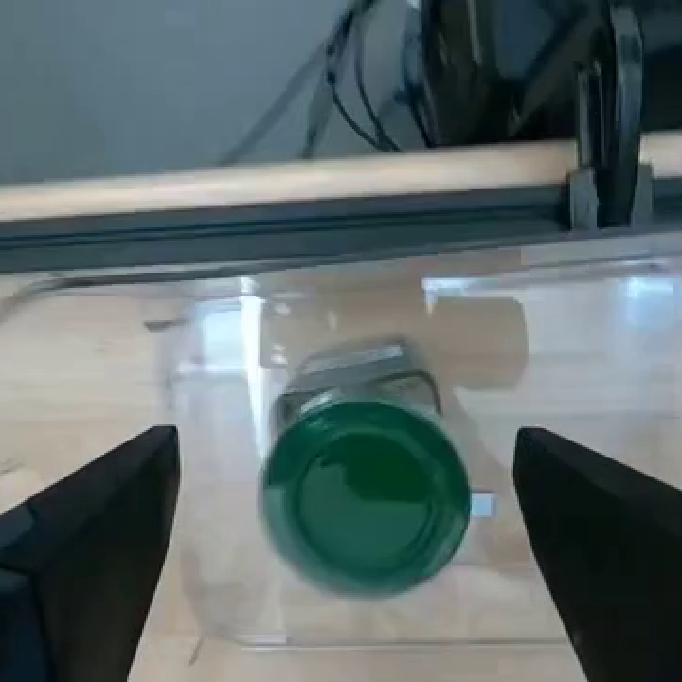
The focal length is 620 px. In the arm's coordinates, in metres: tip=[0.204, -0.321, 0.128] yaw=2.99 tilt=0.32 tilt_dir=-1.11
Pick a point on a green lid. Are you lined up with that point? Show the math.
Green lid: at (364, 484)
Where the gripper would land: (357, 421)
Error right in the image ≈ 0.002 m
Error up in the image ≈ -0.013 m
Image right, in the arm's axes = (cos(yaw), sin(yaw)) = (cos(2.99), sin(2.99)) = (-0.989, 0.151)
Image up, in the arm's axes = (-sin(yaw), cos(yaw)) = (-0.151, -0.989)
Move = error right · image right + error up · image up = 0.002 · (-0.989, 0.151) + (-0.013) · (-0.151, -0.989) = (0.000, 0.013) m
Goal = tip + move = (0.204, -0.321) + (0.000, 0.013) = (0.204, -0.308) m
Distance to move = √(0.000² + 0.013²) = 0.013 m
Lined up (within 0.02 m)? 0.013 < 0.02, so yes
